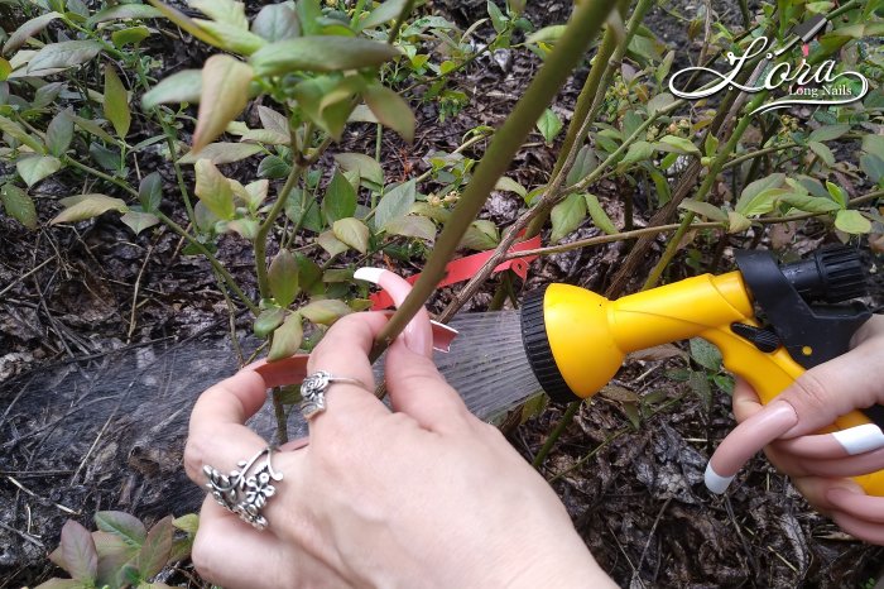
Actual length of the green leaf near column 320, row 54, please. Give it in cm. No need to be exact. Don't use digits.
=> Five centimetres.
What is the depth value of the red ribbon near column 469, row 271, in cm? No need to be exact. Don't use digits.
=> Fifty-four centimetres.
Which is closer to where the photo was taken from, the hose spray gun or the silver ring near column 245, row 488?
=> The silver ring.
